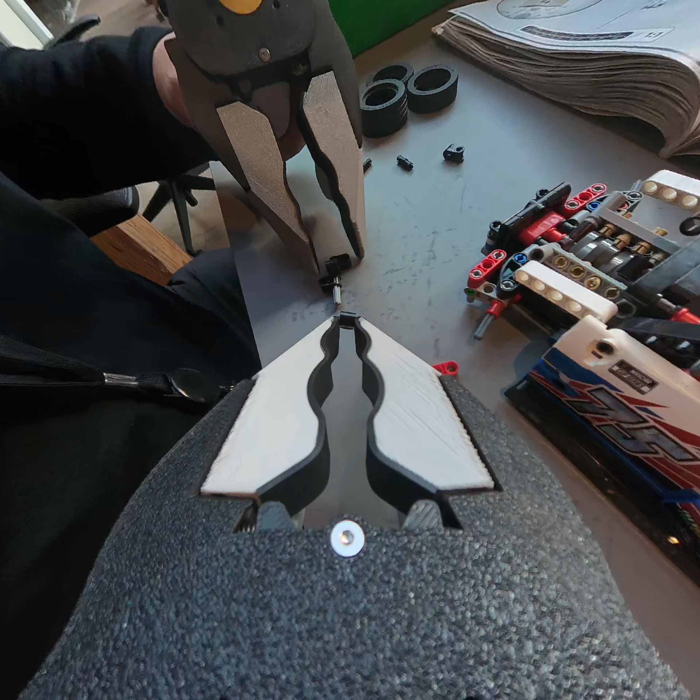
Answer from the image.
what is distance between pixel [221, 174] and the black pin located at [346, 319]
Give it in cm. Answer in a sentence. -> In the real scene, pixel [221, 174] and the black pin located at [346, 319] are separated by 25.3 cm, point to point.
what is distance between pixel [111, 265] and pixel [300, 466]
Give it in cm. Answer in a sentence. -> In the real scene, pixel [111, 265] and pixel [300, 466] are separated by 25.5 cm, point to point.
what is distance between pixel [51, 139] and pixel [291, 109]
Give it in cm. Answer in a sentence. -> In the real scene, pixel [51, 139] and pixel [291, 109] are separated by 21.3 cm, point to point.
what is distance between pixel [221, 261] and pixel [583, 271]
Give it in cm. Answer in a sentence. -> In the real scene, pixel [221, 261] and pixel [583, 271] are separated by 39.2 cm, point to point.
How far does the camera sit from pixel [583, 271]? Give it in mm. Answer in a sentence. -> The distance from the camera to pixel [583, 271] is 130 mm.
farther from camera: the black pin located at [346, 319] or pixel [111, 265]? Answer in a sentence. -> Out of the black pin located at [346, 319] and pixel [111, 265], the one further from the camera is pixel [111, 265].
